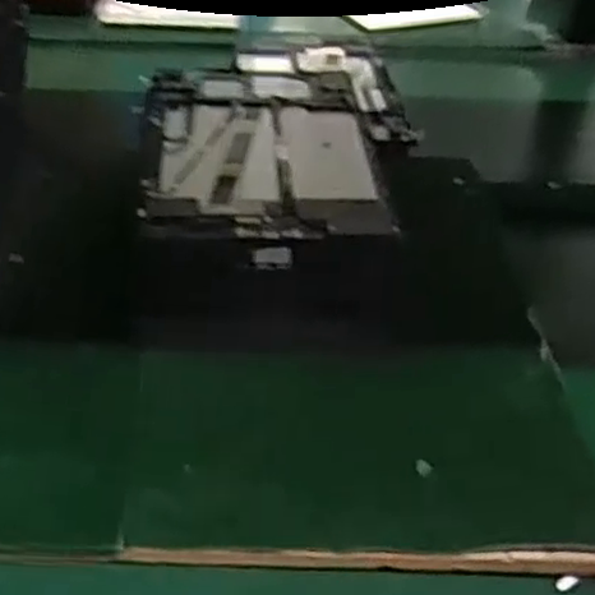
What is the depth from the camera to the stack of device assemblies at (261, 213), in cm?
58.6
